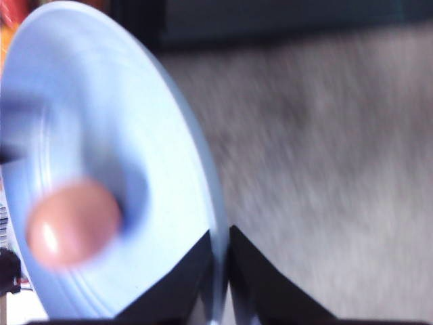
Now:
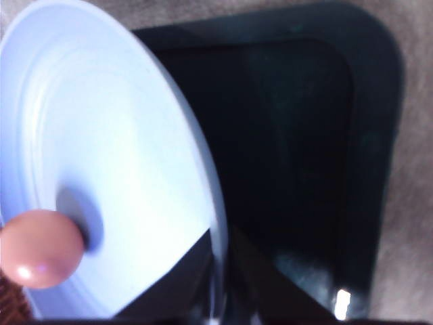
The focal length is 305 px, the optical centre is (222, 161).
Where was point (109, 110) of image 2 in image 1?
out of view
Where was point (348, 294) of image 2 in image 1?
out of view
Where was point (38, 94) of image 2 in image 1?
out of view
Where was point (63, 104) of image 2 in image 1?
out of view
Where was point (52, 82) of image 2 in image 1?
out of view
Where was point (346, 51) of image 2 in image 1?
out of view
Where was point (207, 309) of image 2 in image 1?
on the gripper
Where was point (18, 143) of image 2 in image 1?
out of view
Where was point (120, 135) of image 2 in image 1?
out of view
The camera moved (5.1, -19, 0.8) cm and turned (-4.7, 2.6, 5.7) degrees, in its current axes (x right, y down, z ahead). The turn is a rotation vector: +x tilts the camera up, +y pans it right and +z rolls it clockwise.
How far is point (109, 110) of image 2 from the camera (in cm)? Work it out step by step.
In image 1: out of view, so can't triangulate
Estimated depth ≈ 14.9 cm
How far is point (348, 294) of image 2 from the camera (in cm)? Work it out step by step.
In image 1: out of view, so can't triangulate
Estimated depth ≈ 10.3 cm
